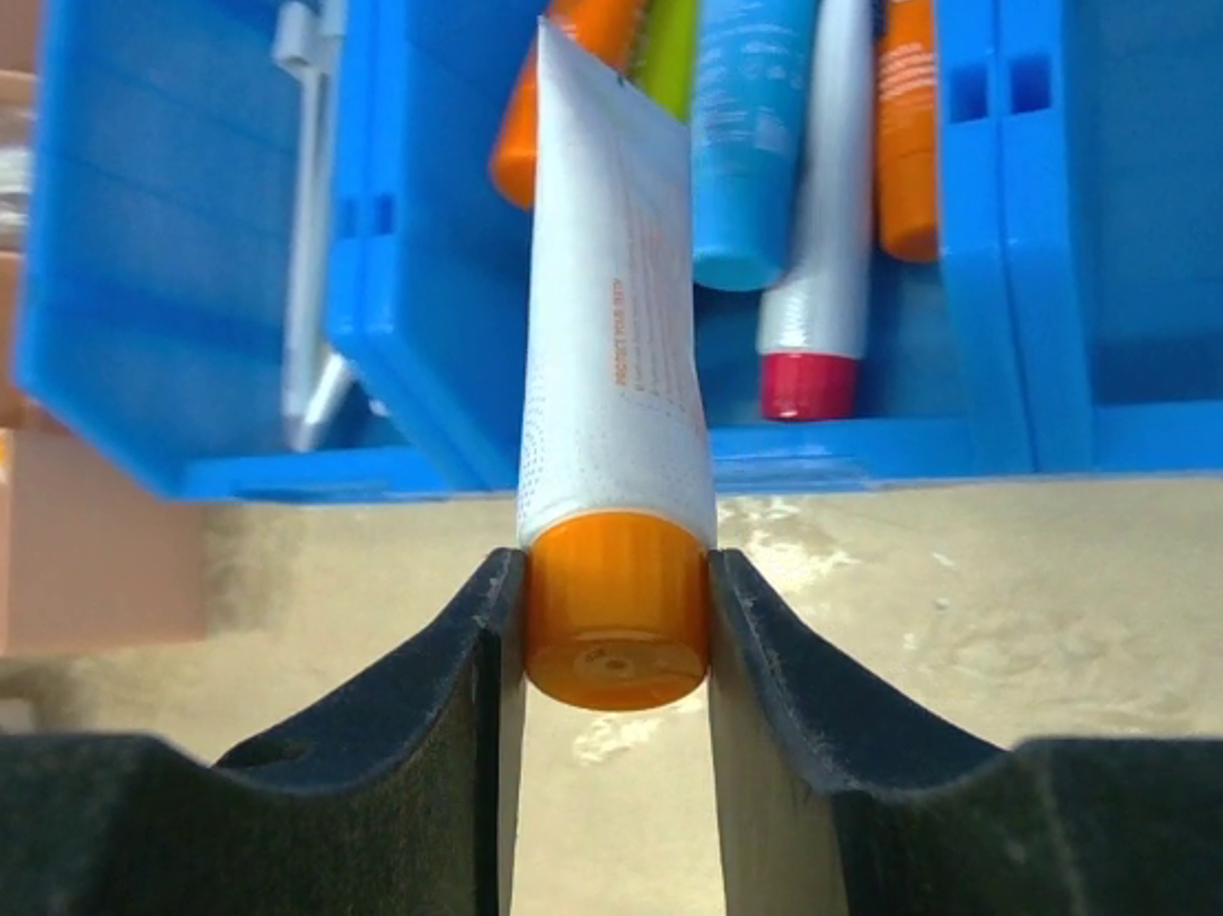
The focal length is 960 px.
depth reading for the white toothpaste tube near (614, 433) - 6 inches
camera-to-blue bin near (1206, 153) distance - 10 inches
